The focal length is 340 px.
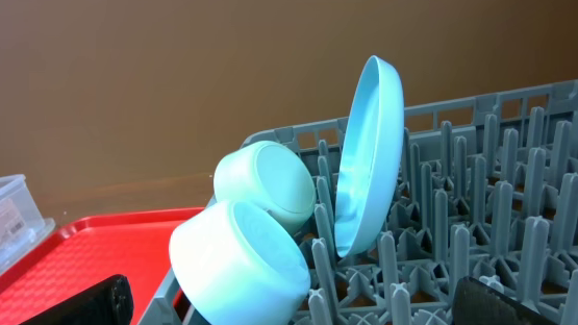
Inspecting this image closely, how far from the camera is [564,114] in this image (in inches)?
17.71

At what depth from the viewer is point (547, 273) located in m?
0.29

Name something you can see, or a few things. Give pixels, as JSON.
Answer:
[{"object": "plate", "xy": [363, 160]}]

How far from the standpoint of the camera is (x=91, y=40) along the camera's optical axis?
0.60m

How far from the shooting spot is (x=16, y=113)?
0.68 meters

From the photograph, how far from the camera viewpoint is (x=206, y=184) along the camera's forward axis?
0.62 metres

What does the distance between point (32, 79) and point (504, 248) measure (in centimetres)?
79.9

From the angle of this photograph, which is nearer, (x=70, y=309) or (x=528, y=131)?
(x=70, y=309)

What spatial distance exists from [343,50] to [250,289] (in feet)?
1.46

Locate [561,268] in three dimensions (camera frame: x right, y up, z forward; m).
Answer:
(0.233, -0.090, 0.281)

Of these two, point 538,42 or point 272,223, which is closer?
point 272,223

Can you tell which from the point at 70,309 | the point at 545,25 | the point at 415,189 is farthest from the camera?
the point at 545,25

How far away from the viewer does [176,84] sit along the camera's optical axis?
61.4cm

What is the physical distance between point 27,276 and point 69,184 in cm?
30.9

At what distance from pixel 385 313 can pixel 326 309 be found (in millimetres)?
92

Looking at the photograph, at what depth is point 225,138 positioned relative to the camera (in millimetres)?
646

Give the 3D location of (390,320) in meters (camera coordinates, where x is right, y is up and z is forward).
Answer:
(0.085, -0.133, 0.280)

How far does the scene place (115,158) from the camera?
69.4 cm
